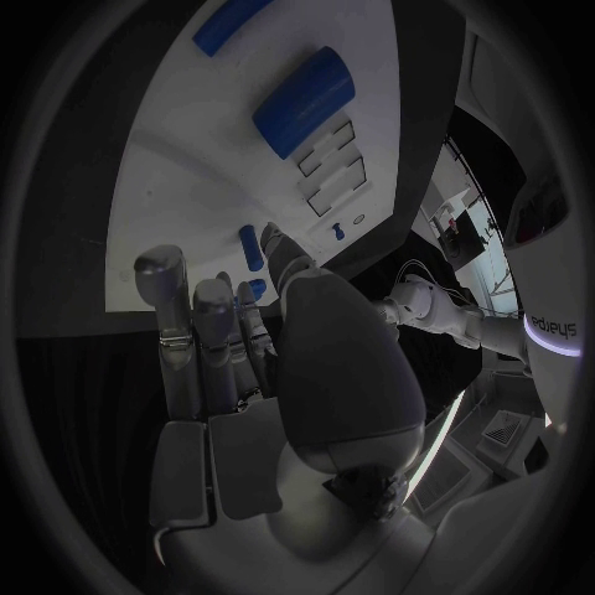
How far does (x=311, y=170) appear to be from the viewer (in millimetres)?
134

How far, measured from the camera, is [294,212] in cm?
19.4

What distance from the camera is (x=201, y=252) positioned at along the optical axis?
15.7 cm

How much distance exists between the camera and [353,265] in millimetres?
549

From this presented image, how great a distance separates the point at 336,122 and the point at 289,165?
5.2 centimetres

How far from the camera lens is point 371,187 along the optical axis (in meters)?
0.205

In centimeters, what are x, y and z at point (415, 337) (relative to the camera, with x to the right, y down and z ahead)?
(95.5, 25.0, 108.0)

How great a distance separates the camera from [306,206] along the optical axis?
0.633 feet

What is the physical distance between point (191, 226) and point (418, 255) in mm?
1589

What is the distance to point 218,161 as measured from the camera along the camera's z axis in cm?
10.2

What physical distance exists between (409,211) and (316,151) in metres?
0.373

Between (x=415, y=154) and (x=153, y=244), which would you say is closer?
(x=153, y=244)

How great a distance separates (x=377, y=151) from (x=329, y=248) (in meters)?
0.184

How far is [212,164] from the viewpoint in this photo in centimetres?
10.1

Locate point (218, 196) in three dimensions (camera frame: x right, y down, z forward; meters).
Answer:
(-0.059, -0.064, 0.116)

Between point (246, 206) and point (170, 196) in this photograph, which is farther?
point (246, 206)

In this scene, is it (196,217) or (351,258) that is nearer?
(196,217)

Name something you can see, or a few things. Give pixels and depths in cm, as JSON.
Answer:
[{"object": "board", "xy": [161, 186], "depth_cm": 8.2}]
